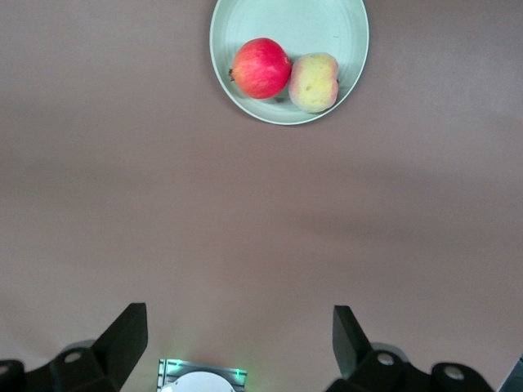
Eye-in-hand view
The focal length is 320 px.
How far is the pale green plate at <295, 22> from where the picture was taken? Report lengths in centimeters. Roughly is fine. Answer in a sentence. The depth of the pale green plate at <295, 22> is 46 cm.
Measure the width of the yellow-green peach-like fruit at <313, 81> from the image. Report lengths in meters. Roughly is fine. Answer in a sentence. For the yellow-green peach-like fruit at <313, 81>, the width is 0.07 m.
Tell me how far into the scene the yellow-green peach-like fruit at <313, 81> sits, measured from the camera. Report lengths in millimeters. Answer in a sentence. The distance between the lens and the yellow-green peach-like fruit at <313, 81> is 422 mm.
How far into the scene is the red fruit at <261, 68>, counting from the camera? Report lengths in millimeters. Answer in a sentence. Looking through the camera, the red fruit at <261, 68> is about 417 mm away.
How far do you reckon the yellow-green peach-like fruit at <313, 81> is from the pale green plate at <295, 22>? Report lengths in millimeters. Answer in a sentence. In the real scene, the yellow-green peach-like fruit at <313, 81> and the pale green plate at <295, 22> are separated by 112 mm, point to point.
